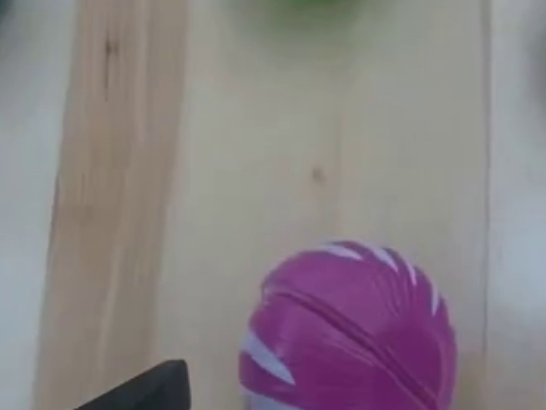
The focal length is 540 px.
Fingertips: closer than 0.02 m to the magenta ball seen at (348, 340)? yep
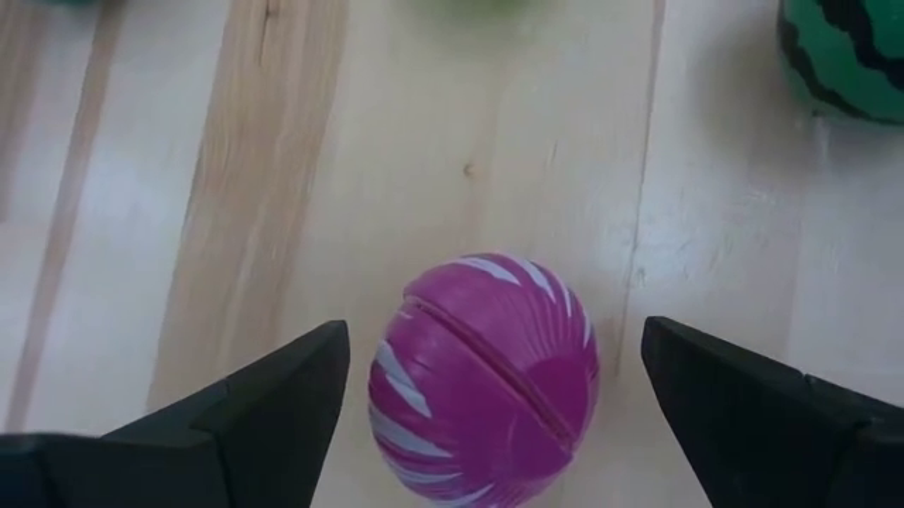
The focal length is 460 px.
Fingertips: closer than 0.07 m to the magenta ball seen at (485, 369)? yep
